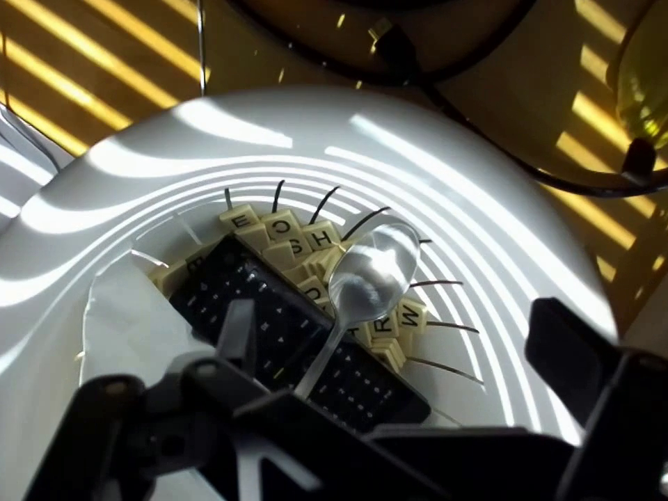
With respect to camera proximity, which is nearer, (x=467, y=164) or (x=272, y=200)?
(x=467, y=164)

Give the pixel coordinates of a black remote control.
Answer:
(261, 306)

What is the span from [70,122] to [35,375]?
18.7cm

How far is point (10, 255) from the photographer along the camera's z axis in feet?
0.553

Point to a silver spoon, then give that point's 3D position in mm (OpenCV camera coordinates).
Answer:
(374, 275), at (21, 14, 273)

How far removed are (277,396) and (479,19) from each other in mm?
338

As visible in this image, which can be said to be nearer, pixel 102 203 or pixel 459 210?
pixel 102 203

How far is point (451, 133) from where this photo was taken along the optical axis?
196 mm

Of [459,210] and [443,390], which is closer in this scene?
[459,210]

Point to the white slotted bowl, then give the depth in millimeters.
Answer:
[364,143], 190 millimeters

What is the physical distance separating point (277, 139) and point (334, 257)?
119mm

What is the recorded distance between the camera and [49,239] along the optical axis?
17.1cm

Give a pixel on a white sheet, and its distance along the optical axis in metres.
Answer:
[135, 328], 0.266 metres

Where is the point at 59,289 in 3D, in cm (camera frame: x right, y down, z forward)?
(-10.0, 1.4, 18.0)

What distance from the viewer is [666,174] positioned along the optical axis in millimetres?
393

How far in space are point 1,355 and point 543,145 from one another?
1.153 feet

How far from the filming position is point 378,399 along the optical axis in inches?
11.90

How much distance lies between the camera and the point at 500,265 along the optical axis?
228 mm

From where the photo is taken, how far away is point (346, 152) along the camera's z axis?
0.191 metres

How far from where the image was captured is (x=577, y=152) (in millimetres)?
379

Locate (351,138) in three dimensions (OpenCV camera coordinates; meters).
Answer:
(0.006, -0.041, 0.188)
